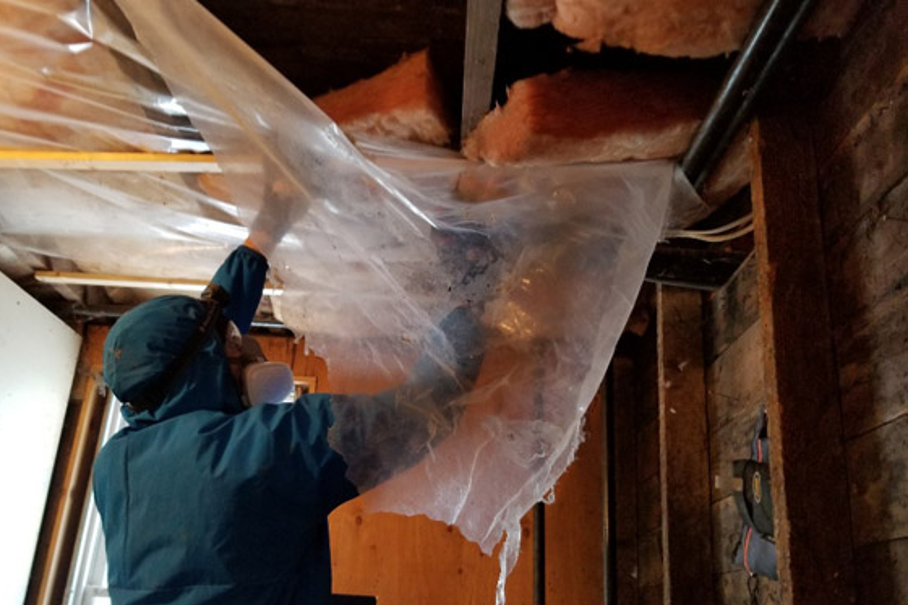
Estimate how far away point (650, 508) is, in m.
1.835
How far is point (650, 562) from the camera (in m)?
1.804
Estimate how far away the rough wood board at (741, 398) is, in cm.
129.6
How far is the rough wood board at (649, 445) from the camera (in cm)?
187.4
